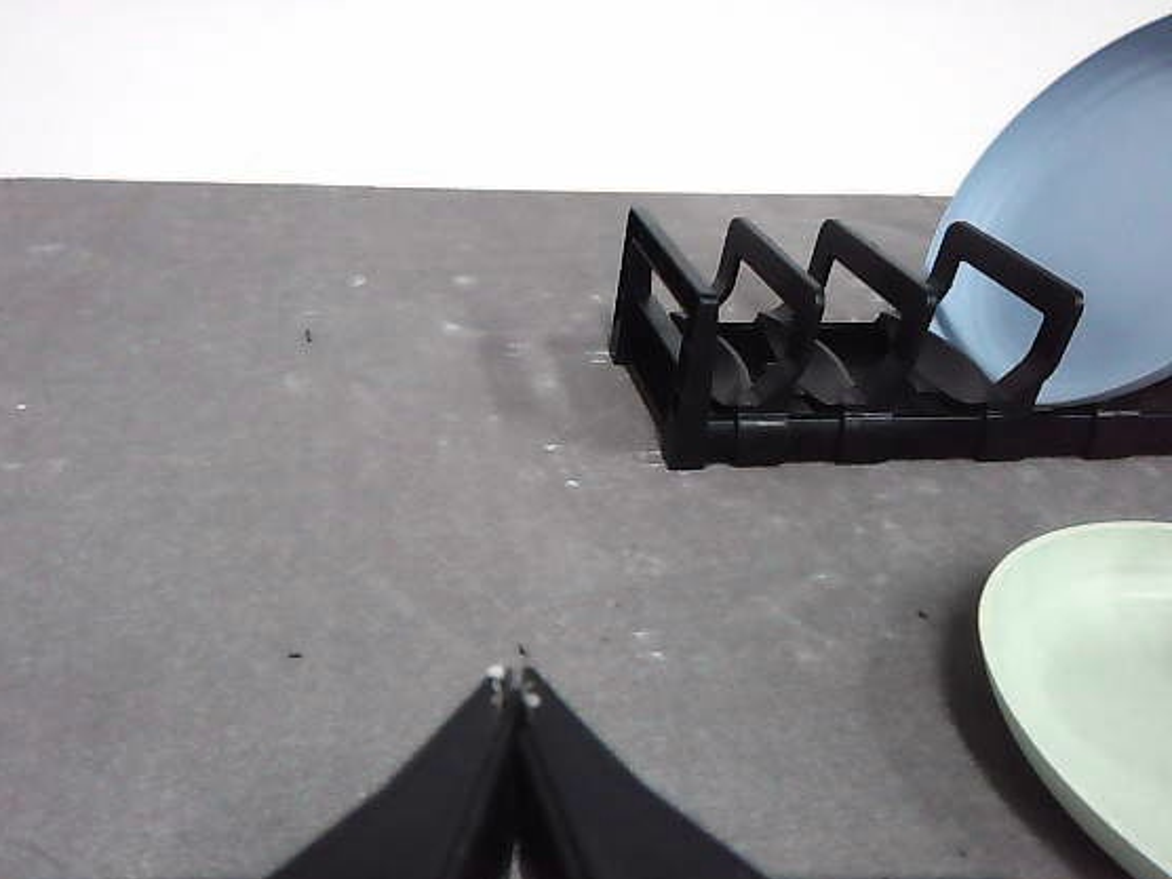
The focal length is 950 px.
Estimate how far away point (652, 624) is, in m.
0.329
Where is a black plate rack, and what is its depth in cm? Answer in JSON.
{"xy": [789, 384], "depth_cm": 41.1}
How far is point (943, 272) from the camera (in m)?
0.504
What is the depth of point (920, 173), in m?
0.804
